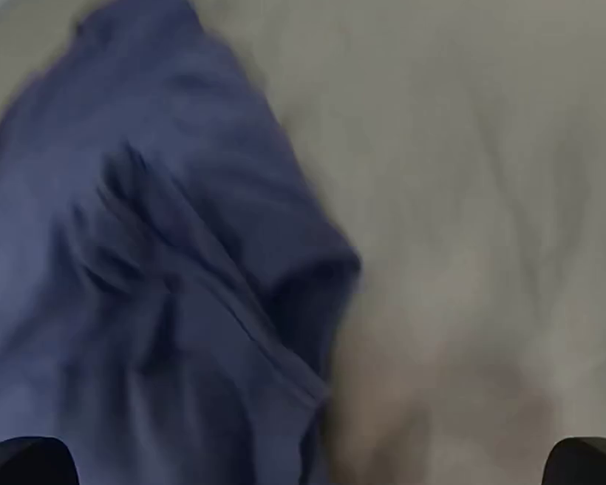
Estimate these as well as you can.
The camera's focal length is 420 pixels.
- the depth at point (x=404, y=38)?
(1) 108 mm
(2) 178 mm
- 2
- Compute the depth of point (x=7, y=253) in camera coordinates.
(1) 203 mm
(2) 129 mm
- 1
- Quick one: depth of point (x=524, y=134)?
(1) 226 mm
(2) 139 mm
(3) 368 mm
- 2
